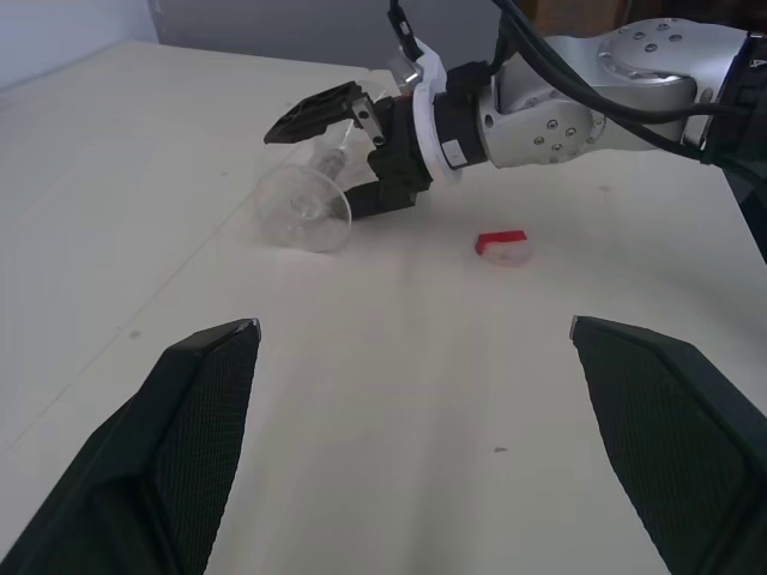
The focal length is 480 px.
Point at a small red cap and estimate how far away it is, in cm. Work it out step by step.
Position in the image: (501, 246)
Edge pixels: (475, 248), (531, 248)
Size in pixels = 531 - 475 = 56 px
True size: about 4.3 cm
Distance = focal length * true size / size in pixels = 480 * 4.3 / 56 = 36.9 cm
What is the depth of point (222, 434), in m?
0.079
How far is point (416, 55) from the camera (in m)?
0.293
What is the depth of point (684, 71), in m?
0.225
